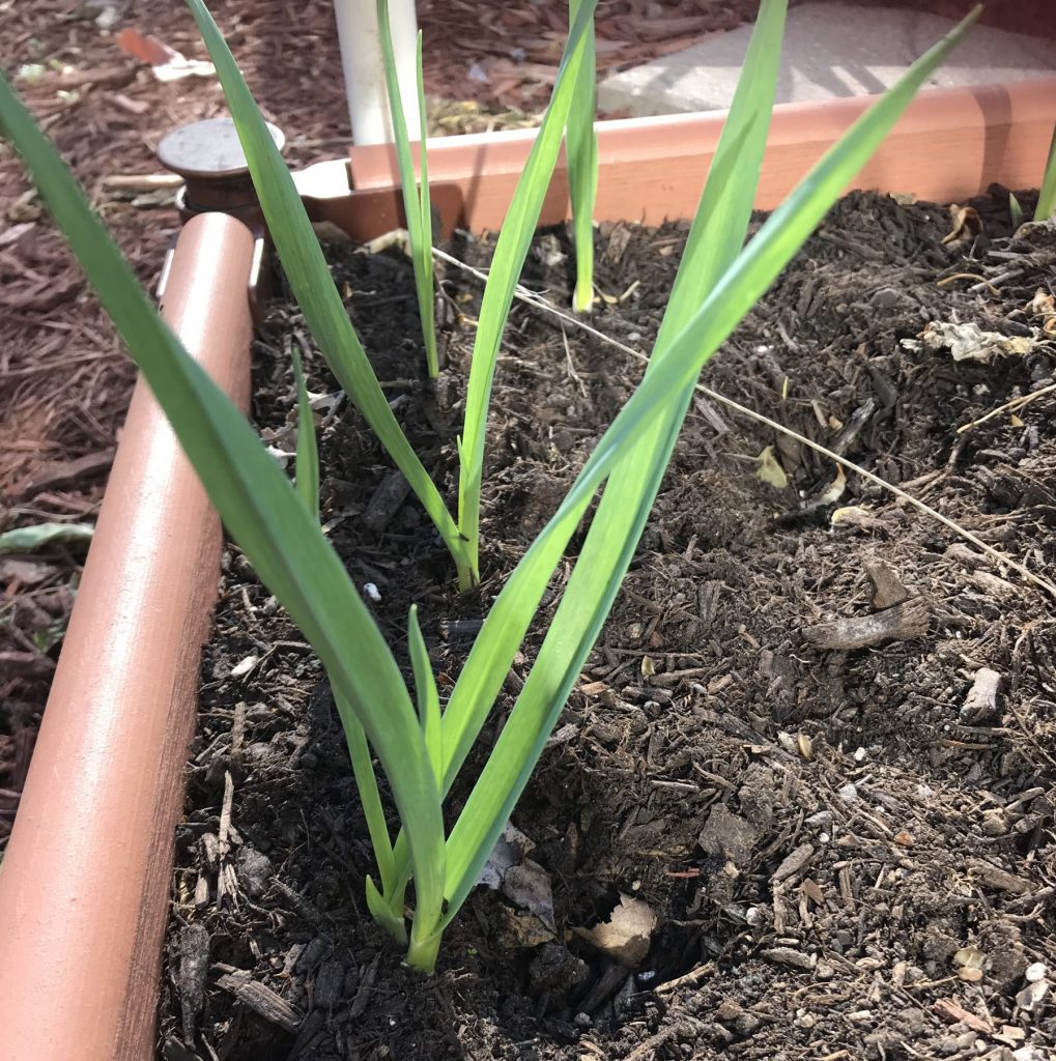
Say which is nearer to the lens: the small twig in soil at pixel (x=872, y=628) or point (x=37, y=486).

the small twig in soil at pixel (x=872, y=628)

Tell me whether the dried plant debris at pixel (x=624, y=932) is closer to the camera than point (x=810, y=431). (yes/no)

yes

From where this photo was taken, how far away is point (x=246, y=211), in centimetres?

85.3 cm

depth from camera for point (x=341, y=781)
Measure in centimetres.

63.0 cm

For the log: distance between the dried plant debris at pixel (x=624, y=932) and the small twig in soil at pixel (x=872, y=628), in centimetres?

18.5 cm

